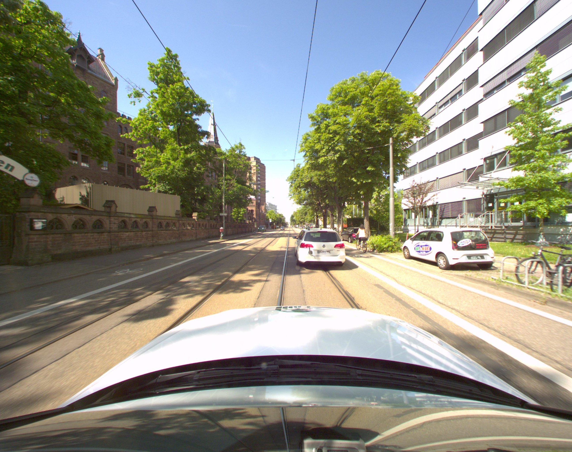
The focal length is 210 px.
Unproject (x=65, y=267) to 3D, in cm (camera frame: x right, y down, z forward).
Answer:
(-847, 159, 809)

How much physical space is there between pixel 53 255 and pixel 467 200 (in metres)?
31.4

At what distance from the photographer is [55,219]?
9.10 m

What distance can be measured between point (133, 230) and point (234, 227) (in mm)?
23501

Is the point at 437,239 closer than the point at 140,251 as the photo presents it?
Yes

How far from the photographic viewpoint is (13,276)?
6.63m

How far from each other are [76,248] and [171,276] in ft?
22.6

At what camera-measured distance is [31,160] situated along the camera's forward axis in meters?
9.90

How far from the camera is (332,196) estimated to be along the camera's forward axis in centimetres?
2717

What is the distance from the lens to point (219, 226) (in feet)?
97.2

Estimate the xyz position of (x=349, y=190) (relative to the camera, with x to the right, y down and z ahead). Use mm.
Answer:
(5352, -3052, 19268)

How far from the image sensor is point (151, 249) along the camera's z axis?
13.4m

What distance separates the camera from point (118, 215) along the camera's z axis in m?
12.2

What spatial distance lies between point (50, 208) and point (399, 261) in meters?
14.8

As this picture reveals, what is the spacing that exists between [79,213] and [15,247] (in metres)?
2.41

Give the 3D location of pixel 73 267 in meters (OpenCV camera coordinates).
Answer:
(-8.14, 1.59, 8.06)

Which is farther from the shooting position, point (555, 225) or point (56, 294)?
point (555, 225)

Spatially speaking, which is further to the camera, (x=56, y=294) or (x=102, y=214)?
(x=102, y=214)

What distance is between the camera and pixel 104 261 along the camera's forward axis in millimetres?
9309

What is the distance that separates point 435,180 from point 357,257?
23.5 meters

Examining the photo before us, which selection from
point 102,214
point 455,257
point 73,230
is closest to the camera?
point 455,257

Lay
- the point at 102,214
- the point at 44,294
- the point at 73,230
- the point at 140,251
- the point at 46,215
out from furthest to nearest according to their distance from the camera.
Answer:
the point at 140,251, the point at 102,214, the point at 73,230, the point at 46,215, the point at 44,294

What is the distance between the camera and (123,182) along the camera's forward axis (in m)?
36.3
